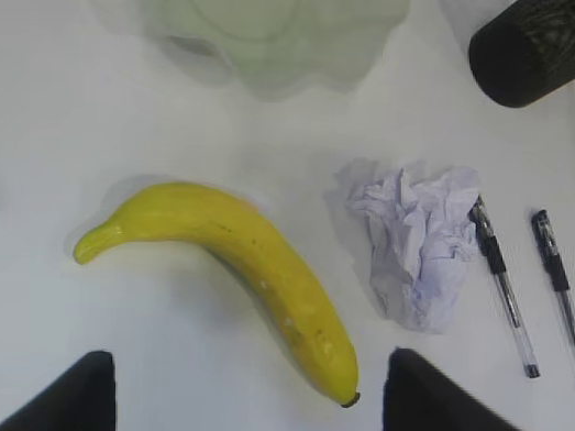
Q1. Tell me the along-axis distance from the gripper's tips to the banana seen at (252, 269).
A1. 19.5 centimeters

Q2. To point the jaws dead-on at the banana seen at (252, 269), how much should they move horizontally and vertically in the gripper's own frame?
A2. right 0.3 centimeters and down 5.6 centimeters

